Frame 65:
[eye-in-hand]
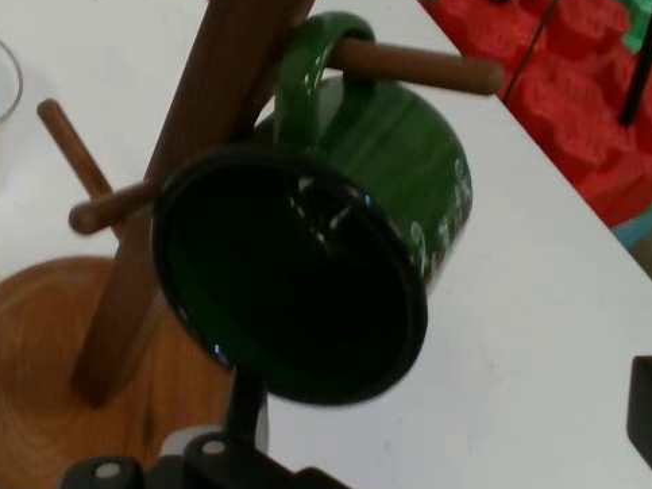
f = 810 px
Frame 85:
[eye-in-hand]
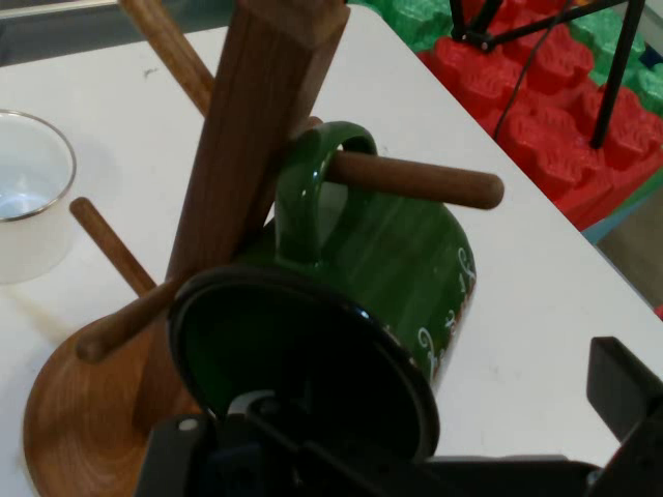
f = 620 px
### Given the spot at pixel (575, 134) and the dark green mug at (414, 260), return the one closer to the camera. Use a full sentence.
In this photo, of the spot at pixel (575, 134) and the dark green mug at (414, 260), the one closer to the camera is the dark green mug at (414, 260).

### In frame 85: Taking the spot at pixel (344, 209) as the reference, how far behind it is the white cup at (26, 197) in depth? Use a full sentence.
With the spot at pixel (344, 209) set to zero depth, the white cup at (26, 197) sits at 25.4 centimeters.

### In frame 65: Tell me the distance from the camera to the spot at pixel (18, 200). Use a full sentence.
Measured from the camera, the spot at pixel (18, 200) is 49.1 centimeters away.

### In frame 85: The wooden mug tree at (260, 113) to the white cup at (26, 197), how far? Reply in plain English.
Straight-line distance, the wooden mug tree at (260, 113) to the white cup at (26, 197): 34.2 centimeters.

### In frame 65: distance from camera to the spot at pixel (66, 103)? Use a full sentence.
The z-distance from the camera to the spot at pixel (66, 103) is 54.8 centimeters.

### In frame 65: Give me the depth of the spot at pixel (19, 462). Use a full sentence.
The spot at pixel (19, 462) has a depth from the camera of 39.4 centimeters.

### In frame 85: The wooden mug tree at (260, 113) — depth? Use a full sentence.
Along the camera's viewing axis, the wooden mug tree at (260, 113) is 17.1 centimeters out.

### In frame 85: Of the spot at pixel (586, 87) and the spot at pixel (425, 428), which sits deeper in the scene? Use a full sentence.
In terms of distance to the camera, between the spot at pixel (586, 87) and the spot at pixel (425, 428) the larger belongs to the spot at pixel (586, 87).

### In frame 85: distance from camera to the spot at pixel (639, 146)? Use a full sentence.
The distance from the camera to the spot at pixel (639, 146) is 85.3 centimeters.

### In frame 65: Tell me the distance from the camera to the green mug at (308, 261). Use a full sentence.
Judging by eye, the green mug at (308, 261) is 30.5 centimeters from the camera.

